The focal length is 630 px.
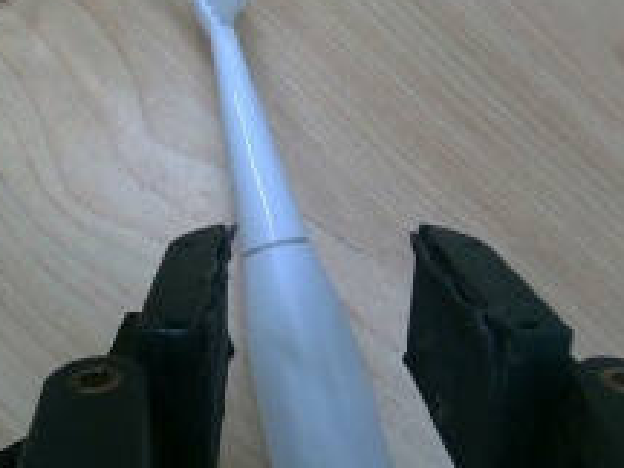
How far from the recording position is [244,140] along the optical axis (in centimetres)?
15.3

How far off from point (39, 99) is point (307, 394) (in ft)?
0.33

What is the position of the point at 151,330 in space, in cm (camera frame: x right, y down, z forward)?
(-1.9, 1.1, 7.2)

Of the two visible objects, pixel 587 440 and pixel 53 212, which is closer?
pixel 587 440

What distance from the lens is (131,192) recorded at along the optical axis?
0.15 m

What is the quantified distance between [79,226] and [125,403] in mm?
95

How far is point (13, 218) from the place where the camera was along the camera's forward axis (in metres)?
0.15

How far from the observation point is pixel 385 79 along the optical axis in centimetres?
16.8

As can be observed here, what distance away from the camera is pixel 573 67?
17.4 cm

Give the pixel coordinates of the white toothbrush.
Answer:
(270,238)

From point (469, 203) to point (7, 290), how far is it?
0.12 m

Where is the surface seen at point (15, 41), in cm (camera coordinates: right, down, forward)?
(-7.8, -5.0, 15.9)

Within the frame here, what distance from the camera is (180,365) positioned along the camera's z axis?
0.07 metres

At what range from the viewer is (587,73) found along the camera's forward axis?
17.4 cm

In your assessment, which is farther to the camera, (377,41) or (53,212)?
(377,41)

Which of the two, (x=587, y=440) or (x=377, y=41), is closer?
(x=587, y=440)

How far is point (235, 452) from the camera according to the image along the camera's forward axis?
0.14 m

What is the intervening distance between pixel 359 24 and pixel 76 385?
0.13m
